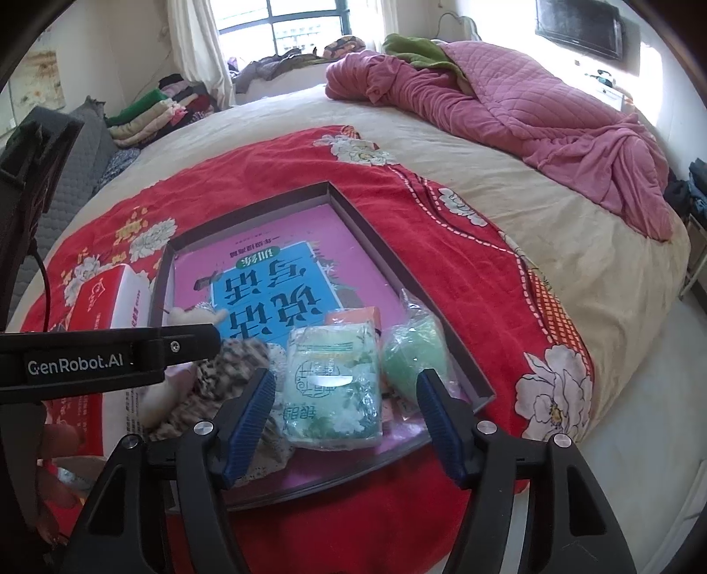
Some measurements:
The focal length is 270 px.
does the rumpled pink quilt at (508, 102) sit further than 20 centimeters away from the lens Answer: Yes
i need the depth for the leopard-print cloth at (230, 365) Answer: About 15.2 centimeters
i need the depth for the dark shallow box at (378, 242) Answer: About 24.2 centimeters
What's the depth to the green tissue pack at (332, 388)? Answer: About 13.7 centimeters
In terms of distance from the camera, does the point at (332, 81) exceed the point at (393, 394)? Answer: Yes
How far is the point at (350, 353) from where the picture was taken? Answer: About 15.2 centimeters
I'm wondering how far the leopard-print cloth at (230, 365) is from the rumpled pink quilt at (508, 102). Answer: About 73.3 centimeters
